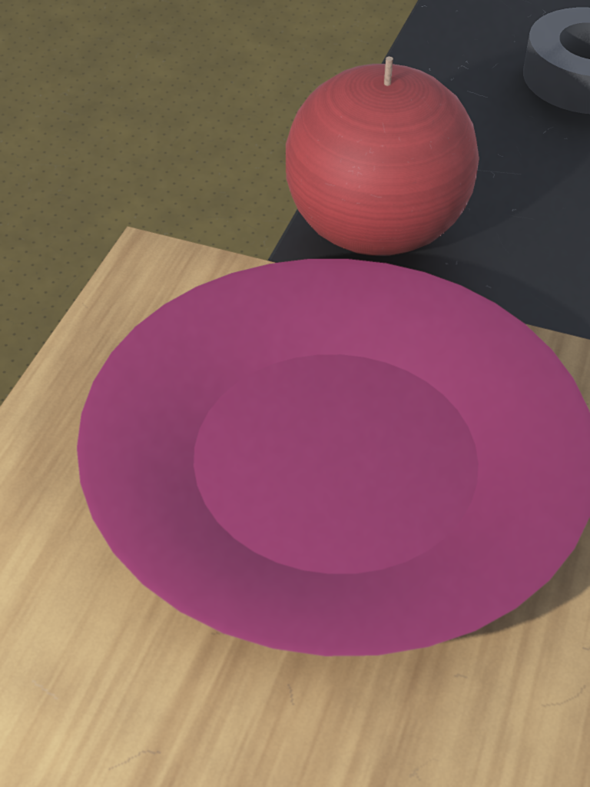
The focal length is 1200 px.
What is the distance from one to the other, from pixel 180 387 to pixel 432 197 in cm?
11.3

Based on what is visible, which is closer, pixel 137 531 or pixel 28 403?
pixel 137 531

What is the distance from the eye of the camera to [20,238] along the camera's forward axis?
1.488m

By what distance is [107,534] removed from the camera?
35.5cm

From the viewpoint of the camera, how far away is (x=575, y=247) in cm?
47.5

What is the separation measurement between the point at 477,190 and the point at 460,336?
103mm

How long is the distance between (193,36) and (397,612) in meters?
1.596

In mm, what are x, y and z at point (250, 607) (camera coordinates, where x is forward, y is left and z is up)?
(342, 13, -61)

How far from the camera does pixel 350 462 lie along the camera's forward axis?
0.392 metres

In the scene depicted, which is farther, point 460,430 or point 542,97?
point 542,97

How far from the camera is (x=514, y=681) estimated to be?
343 millimetres

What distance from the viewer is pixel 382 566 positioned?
0.364 metres

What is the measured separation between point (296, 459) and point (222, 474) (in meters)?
0.025

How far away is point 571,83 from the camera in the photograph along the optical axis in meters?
0.530

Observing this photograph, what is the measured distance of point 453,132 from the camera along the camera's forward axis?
430 mm

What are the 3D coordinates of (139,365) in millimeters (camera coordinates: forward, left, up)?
(406, 52, 9)

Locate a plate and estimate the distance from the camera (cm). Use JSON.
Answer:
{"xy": [336, 457], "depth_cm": 39.3}
